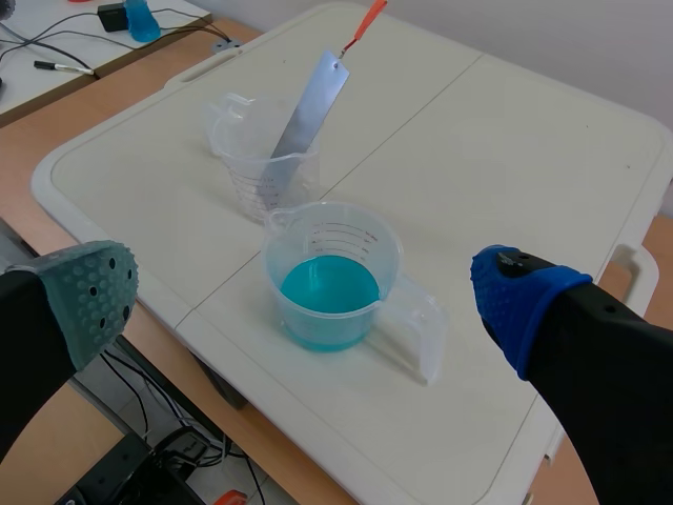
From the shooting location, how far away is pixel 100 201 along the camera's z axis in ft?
1.342

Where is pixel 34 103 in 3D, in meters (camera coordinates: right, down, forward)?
(-0.638, -0.304, 0.840)

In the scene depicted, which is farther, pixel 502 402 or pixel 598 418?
pixel 502 402

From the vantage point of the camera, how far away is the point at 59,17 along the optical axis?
1023 mm

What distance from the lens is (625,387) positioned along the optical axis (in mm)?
67

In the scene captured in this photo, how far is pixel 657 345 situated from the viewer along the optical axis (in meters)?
0.061

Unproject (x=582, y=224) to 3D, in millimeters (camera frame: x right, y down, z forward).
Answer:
(240, -26, 409)

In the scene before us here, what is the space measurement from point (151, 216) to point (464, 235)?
0.999 ft

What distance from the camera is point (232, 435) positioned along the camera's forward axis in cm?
49.7

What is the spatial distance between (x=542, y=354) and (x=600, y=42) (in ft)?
2.306

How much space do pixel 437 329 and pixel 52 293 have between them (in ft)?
0.757

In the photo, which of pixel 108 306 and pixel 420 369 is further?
pixel 420 369

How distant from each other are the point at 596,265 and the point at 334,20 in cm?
50.9

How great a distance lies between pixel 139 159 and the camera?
44.4cm

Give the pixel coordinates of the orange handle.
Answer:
(369, 16)

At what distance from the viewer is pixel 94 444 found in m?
0.471

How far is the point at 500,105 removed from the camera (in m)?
0.516
